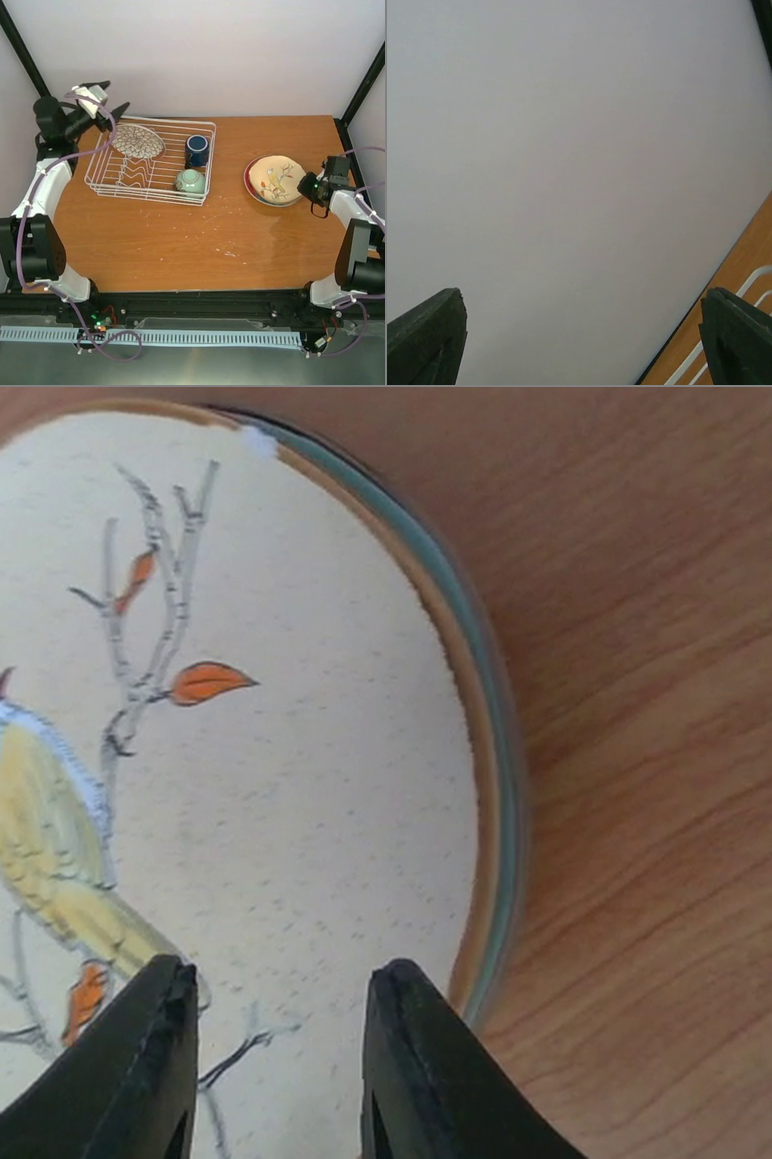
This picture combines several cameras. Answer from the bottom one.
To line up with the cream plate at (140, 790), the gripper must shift left.
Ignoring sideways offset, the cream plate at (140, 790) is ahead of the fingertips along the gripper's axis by 8.2 cm.
